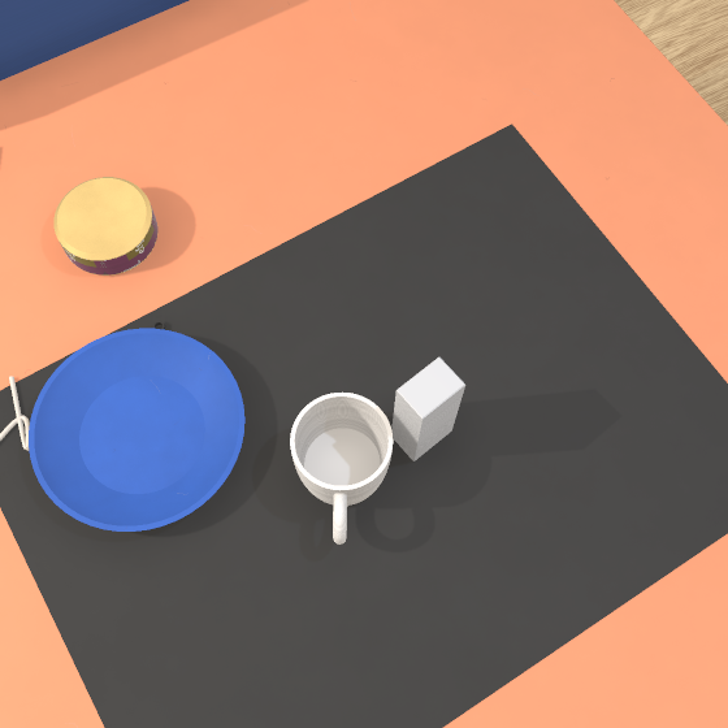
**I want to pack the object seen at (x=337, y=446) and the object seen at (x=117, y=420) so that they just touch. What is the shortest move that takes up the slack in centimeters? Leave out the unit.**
4.3

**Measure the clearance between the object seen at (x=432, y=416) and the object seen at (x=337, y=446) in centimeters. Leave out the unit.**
0.8

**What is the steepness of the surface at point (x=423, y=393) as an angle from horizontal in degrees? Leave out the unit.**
0

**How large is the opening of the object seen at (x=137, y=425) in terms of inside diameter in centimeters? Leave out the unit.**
16.3

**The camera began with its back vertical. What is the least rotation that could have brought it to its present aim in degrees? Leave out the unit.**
67

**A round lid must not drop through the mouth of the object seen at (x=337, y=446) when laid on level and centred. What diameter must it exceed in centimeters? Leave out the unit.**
7.0

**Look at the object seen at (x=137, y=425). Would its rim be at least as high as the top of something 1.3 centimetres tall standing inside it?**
Yep

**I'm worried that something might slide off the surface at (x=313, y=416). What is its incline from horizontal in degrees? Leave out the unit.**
88

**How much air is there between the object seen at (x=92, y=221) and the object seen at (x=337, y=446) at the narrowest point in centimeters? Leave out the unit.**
22.0

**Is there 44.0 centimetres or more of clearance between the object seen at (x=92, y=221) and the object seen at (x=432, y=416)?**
Nope

